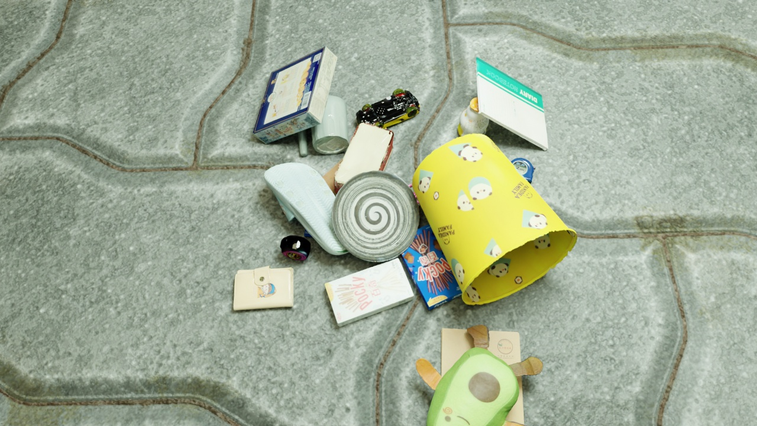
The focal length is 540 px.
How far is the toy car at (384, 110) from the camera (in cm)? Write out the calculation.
Edges: (358, 123), (414, 96)
Actual size ≈ 14.1 cm
Size in pixels = √((414 - 358)² + (123 - 96)²) = 62 px
Depth = focal length · actual size / size in pixels = 540 · 14.1 / 62 = 122.8 cm
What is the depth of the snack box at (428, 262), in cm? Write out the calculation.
Edges: (418, 228), (453, 299)
Actual size ≈ 15.5 cm
Size in pixels = √((453 - 418)² + (299 - 228)²) = 79 px
Depth = focal length · actual size / size in pixels = 540 · 15.5 / 79 = 105.9 cm
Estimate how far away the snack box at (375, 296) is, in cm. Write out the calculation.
Edges: (330, 305), (408, 278)
Actual size ≈ 16.0 cm
Size in pixels = √((408 - 330)² + (305 - 278)²) = 83 px
Depth = focal length · actual size / size in pixels = 540 · 16.0 / 83 = 104.1 cm
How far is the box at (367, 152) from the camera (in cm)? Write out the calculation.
Edges: (369, 124), (338, 190)
Actual size ≈ 15.2 cm
Size in pixels = √((369 - 338)² + (190 - 124)²) = 73 px
Depth = focal length · actual size / size in pixels = 540 · 15.2 / 73 = 112.4 cm
